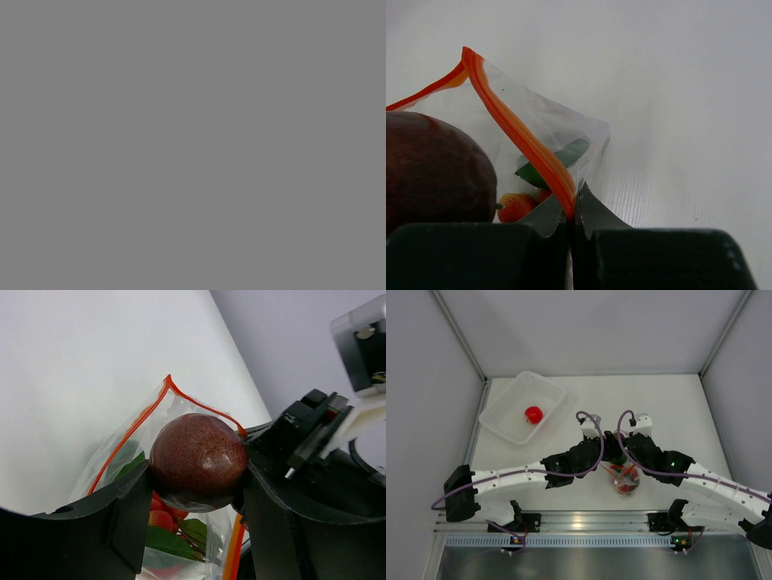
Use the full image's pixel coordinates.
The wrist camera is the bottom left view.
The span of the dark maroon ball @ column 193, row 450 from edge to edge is 5.2 centimeters.
